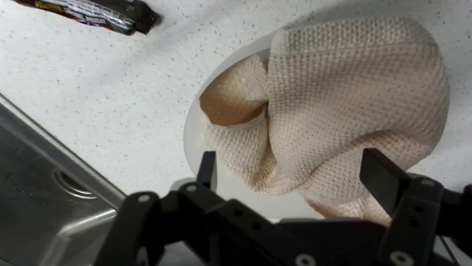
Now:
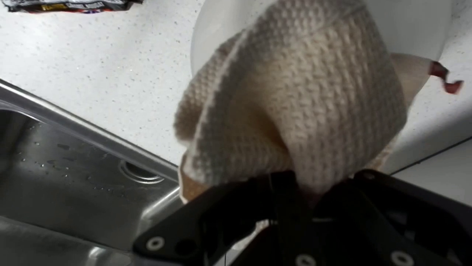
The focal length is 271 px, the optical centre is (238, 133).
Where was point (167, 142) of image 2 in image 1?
[120, 167]
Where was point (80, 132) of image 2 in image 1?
[25, 134]
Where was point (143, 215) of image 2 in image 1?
[62, 231]
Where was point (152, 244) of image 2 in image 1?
on the gripper
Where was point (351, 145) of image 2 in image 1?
moved
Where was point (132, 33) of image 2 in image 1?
[124, 54]
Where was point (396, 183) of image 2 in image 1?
on the gripper
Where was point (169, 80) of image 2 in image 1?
[146, 109]
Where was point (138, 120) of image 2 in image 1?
[98, 138]
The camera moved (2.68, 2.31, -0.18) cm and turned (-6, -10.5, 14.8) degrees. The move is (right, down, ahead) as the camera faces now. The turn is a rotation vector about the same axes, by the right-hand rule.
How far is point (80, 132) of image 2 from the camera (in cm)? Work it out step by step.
Same point in image 1: (25, 134)
Lens distortion: small
Corrected for the turn = (25, 134) rotated by (6, 10.5, -14.8) degrees = (99, 150)
Shift in x = 99 − 80 = 19 px
Pixels from centre = 99 − 238 = -139 px
Depth = (focal length × move right − pixels from centre × move ahead) ÷ shift = (271 × 2.68 − (-139) × (-0.18)) ÷ 19 = (726.28 − 25.02) ÷ 19 = 701.26 ÷ 19 = 36.9 cm
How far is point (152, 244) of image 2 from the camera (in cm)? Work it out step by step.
Same point in image 1: it moves with the camera, so can't triangulate
Depth ≈ 8.5 cm
